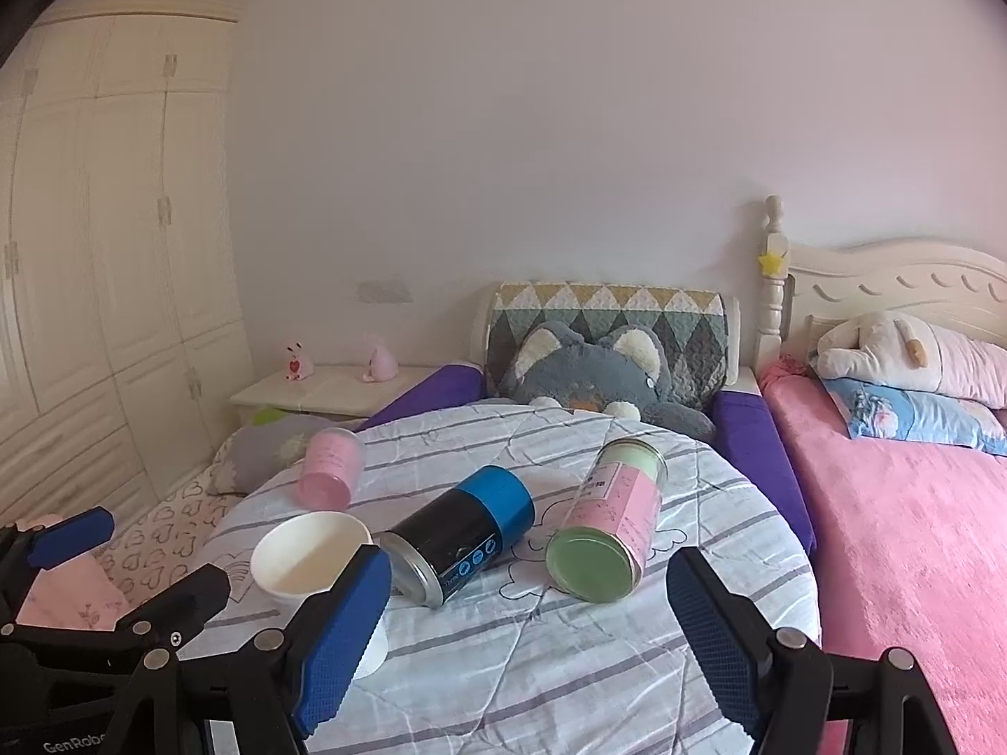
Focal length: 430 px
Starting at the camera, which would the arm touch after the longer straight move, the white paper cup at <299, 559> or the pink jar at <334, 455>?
the pink jar
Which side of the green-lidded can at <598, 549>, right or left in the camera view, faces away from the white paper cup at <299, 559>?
right
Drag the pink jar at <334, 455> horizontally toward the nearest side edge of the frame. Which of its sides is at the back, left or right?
right
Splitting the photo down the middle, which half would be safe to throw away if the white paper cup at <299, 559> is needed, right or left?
right
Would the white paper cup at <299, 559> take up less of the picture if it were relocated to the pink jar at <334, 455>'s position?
yes
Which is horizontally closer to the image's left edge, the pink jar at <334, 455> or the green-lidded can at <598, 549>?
the pink jar
